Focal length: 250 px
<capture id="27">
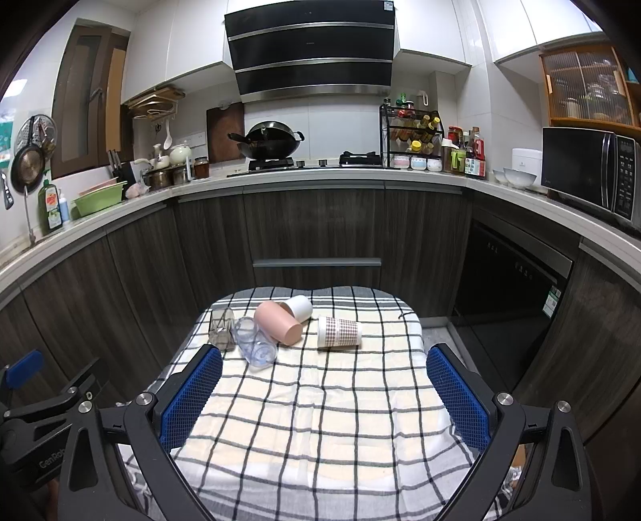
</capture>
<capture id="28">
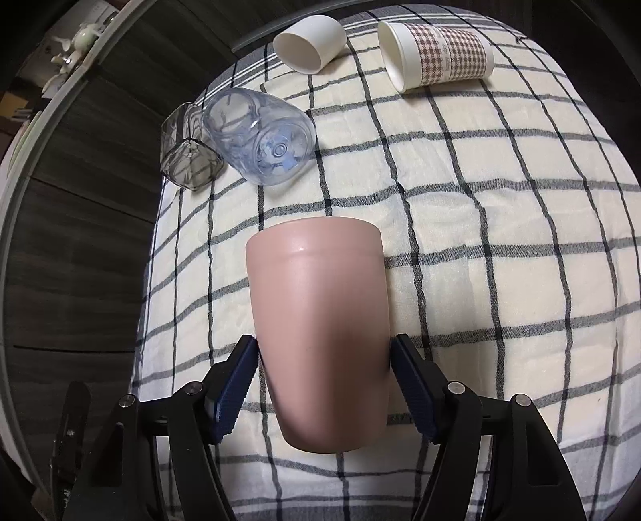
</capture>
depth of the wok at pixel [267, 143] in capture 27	102.5cm
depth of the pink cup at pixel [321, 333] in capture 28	9.6cm
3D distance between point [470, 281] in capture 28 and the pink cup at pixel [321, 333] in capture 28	10.1cm
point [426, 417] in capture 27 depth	35.2cm
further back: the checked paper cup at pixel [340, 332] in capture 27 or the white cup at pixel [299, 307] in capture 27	the white cup
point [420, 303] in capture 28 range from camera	14.4cm
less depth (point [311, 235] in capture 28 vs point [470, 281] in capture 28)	point [311, 235] in capture 28
